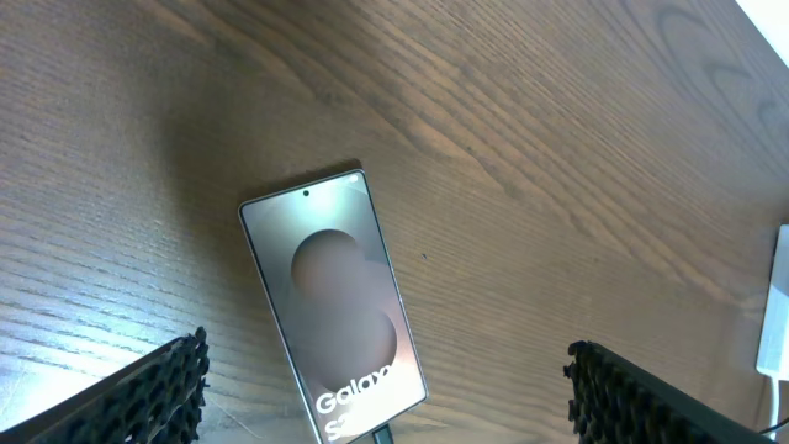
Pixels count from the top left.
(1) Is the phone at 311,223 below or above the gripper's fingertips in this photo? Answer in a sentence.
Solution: In the photo, the phone at 311,223 is above the gripper's fingertips.
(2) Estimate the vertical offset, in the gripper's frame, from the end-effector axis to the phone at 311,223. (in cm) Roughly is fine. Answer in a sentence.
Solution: The up/down offset of the phone at 311,223 from the tool axis, in gripper coordinates, is 3 cm down.
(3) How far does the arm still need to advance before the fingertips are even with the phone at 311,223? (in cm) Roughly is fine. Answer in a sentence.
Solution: In the gripper's forward direction, the gap from the tips to the phone at 311,223 measures 14 cm.
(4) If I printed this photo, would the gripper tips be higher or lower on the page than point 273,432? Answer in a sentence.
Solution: The gripper tips are higher in the photo.
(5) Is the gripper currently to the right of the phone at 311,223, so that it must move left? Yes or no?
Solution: Yes.
